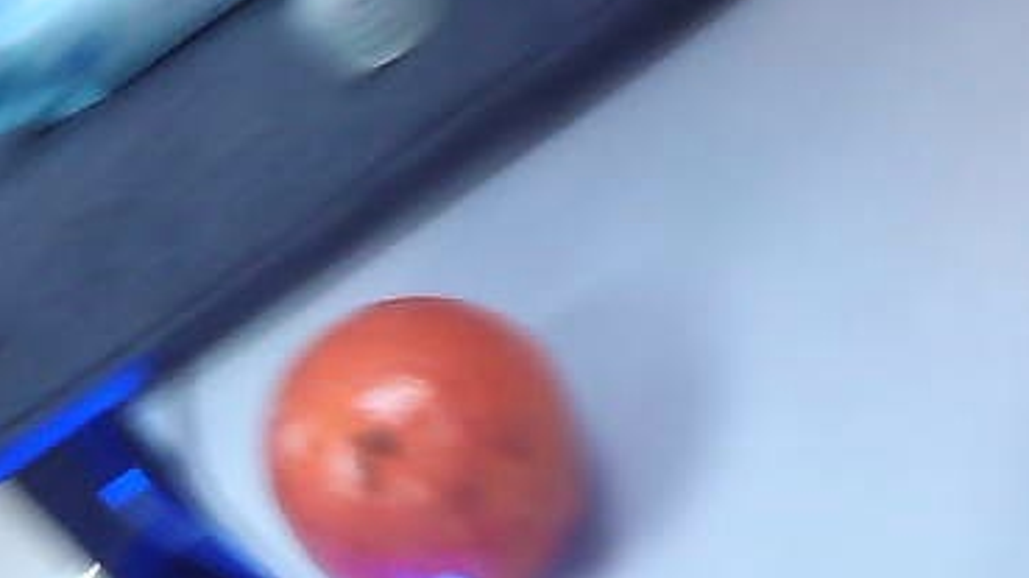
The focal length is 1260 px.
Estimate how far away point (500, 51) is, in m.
0.397
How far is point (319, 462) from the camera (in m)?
0.290
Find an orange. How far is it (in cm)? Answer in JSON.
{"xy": [425, 453], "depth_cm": 28.2}
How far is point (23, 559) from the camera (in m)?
1.903
